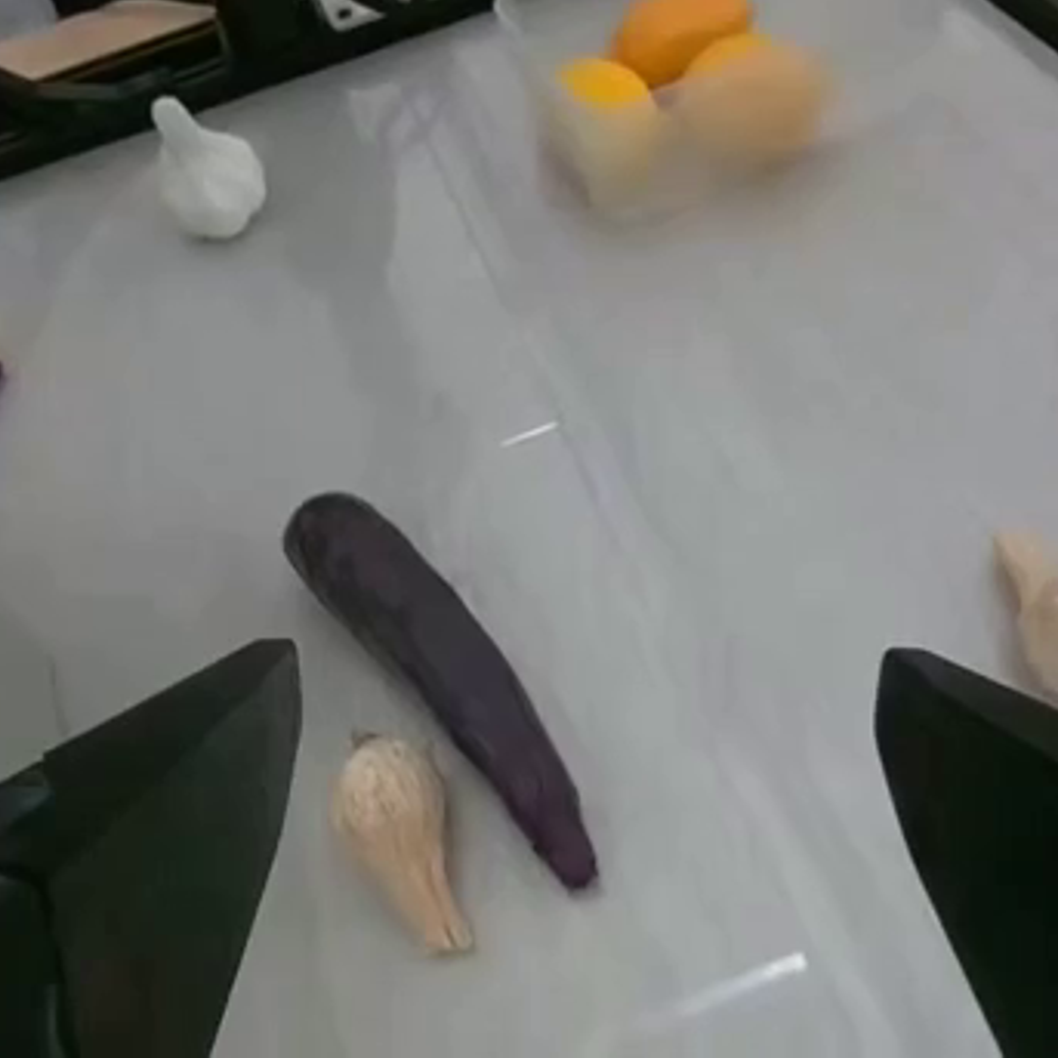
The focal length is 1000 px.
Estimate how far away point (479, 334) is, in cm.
45.1
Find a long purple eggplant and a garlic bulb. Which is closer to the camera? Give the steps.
Long purple eggplant: pixel (359, 562), depth: about 34.2 cm
Garlic bulb: pixel (208, 168), depth: about 50.8 cm
Depths: 34.2 < 50.8
Answer: long purple eggplant
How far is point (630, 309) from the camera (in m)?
0.443
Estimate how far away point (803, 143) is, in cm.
47.9
